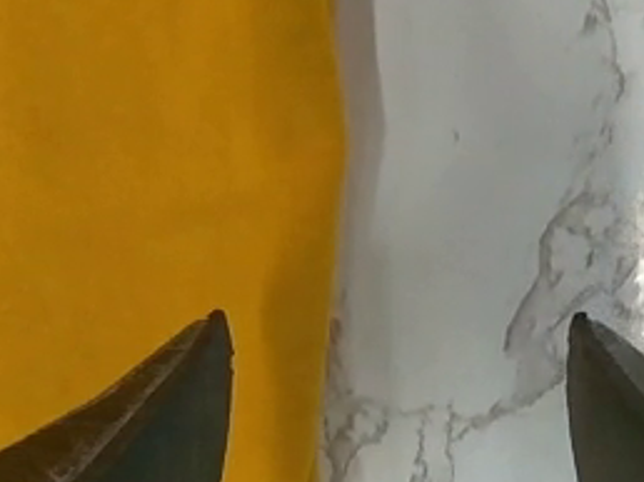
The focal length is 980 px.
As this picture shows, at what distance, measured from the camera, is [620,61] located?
17.3 cm

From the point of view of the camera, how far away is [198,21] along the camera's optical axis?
17.5 centimetres

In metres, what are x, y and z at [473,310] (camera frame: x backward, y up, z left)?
(-0.184, -0.013, -0.029)

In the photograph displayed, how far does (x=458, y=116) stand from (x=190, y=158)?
5.0 cm

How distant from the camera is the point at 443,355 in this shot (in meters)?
0.186

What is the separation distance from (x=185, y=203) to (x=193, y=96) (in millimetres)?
20

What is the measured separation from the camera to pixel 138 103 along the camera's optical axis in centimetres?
18.0

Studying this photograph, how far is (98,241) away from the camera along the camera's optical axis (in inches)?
7.27

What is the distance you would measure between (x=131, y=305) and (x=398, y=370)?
0.170 ft

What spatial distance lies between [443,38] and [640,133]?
0.132ft

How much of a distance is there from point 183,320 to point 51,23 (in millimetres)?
59

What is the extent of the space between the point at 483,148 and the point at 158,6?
0.064 metres

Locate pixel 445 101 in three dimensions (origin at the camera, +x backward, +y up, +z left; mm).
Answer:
(-180, 26, -23)

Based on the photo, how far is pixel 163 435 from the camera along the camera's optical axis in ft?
0.362

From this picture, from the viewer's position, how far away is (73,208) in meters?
0.184

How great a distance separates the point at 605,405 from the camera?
0.401 ft

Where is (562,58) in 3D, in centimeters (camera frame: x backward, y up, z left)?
(-17.5, 3.3, -4.4)

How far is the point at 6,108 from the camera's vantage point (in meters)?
0.183
